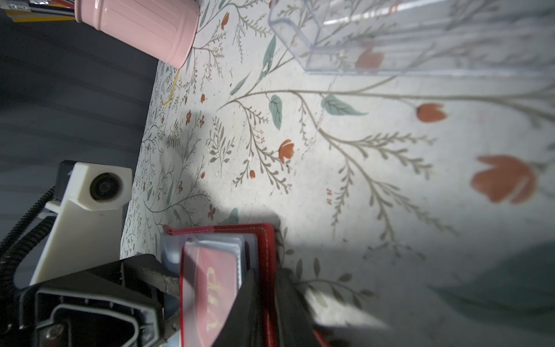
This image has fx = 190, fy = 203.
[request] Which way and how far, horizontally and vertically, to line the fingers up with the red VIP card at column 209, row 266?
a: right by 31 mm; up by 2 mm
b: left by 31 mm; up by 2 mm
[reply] b
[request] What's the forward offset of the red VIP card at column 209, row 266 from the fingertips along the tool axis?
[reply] 6 mm.
